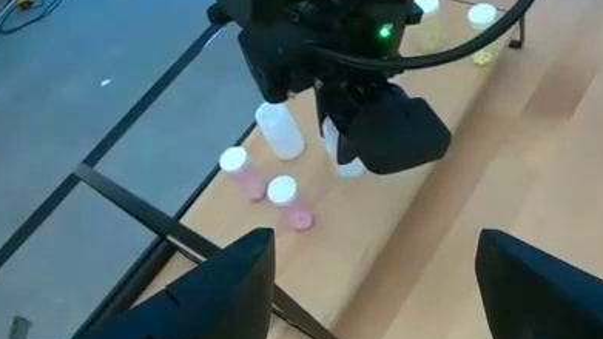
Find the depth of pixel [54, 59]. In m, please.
2.49 m
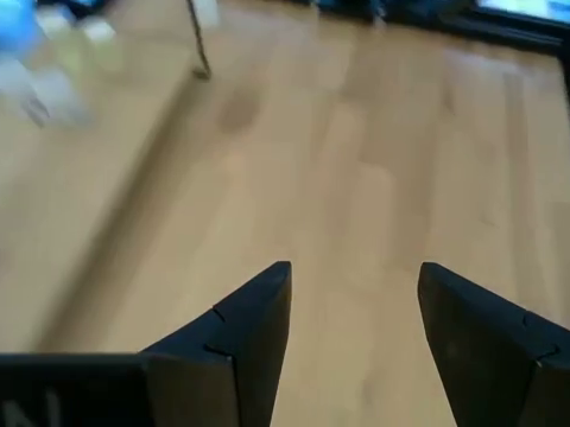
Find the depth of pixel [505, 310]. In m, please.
0.07 m
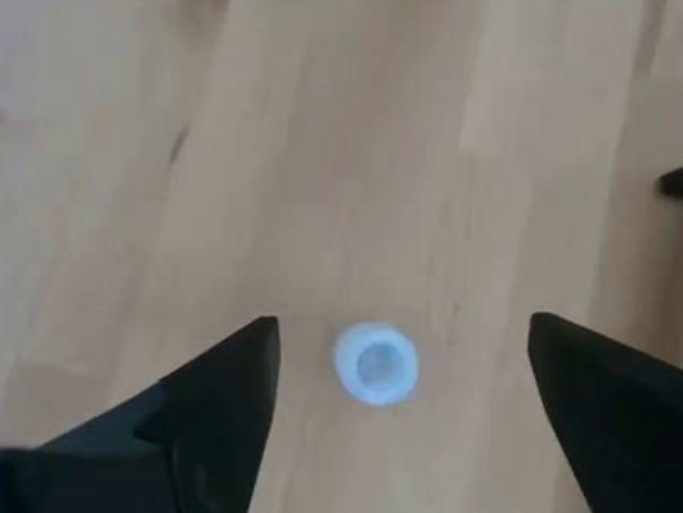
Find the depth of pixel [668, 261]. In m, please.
0.28 m
